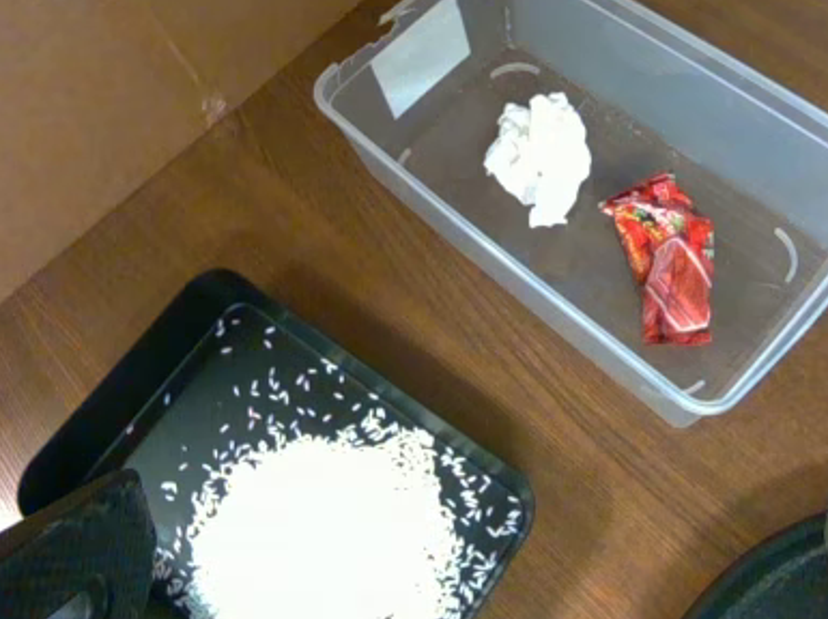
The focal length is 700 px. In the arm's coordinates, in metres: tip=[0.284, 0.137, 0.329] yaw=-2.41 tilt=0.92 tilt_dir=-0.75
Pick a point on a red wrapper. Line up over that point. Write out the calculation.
Red wrapper: at (663, 231)
Going straight down, the gripper lands at: (557, 581)
Error right in the picture ≈ 0.073 m
Error up in the picture ≈ 0.201 m
Picture right, in the arm's axes = (cos(yaw), sin(yaw)) = (cos(-2.41), sin(-2.41)) = (-0.744, -0.668)
Picture up, in the arm's axes = (-sin(yaw), cos(yaw)) = (0.668, -0.744)
Move = error right × picture right + error up × picture up = 0.073 × (-0.744, -0.668) + 0.201 × (0.668, -0.744) = (0.080, -0.198) m
New position = tip + move = (0.284, 0.137) + (0.080, -0.198) = (0.364, -0.061) m
Length of the move = √(0.080² + (-0.198)²) = 0.214 m
Already lined up (within 0.02 m)? 0.214 ≥ 0.02, so no
